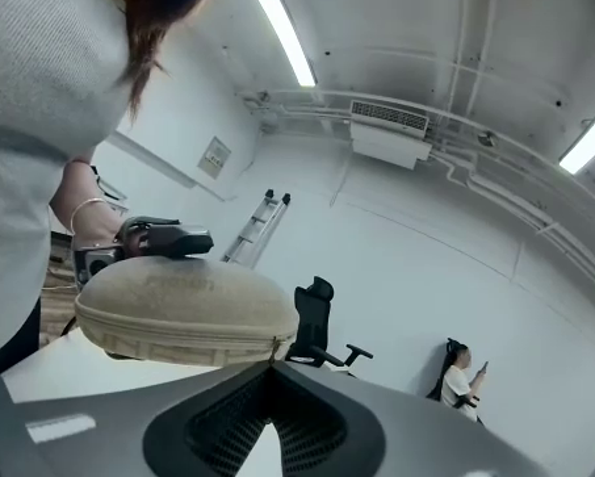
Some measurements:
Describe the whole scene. A wide, distorted view shows a white-walled room with exposed ceiling pipes, strip lights and an air-conditioning unit. Close to the camera, a person in a light top reaches toward a beige zippered case on a white surface, with a dark device at their hand. Behind are a leaning ladder, a black office chair and a seated person holding up what looks like a phone.
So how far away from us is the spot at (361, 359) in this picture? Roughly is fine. ~7 ft
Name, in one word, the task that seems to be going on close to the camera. Handling
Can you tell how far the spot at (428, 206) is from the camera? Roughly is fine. ~8 ft
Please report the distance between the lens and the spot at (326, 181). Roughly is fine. ~9 ft
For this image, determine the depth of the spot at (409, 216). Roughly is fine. ~8 ft
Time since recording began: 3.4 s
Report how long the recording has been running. 3.4 s
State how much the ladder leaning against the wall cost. Can't tell from the photo.
